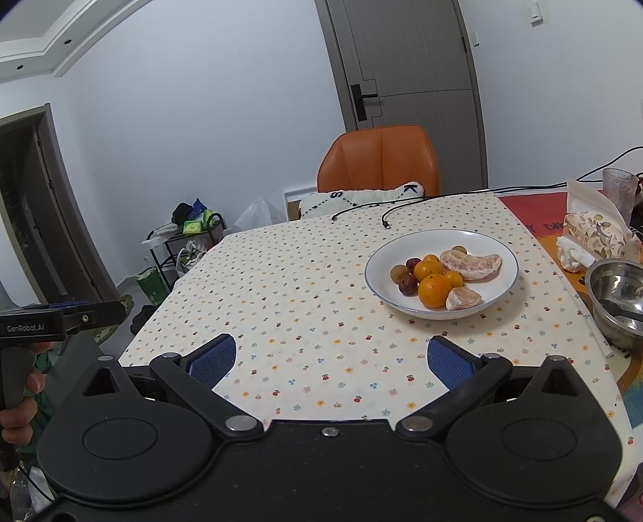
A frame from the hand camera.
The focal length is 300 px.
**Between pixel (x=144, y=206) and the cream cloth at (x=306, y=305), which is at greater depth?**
pixel (x=144, y=206)

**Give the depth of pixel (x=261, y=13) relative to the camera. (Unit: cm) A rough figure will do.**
134

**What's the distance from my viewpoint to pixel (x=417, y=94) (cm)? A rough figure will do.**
153

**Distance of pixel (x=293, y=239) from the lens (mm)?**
643

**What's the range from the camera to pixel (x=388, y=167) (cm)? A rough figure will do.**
105

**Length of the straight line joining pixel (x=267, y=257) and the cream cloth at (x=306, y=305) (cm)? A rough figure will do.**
21

